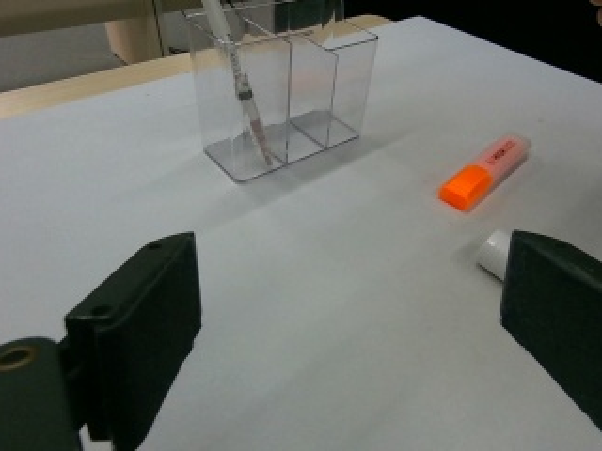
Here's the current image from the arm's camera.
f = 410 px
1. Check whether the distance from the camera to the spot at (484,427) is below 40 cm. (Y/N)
Y
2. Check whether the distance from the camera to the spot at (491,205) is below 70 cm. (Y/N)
Y
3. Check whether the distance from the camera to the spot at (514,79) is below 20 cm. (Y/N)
N
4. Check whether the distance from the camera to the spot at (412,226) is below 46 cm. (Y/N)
Y
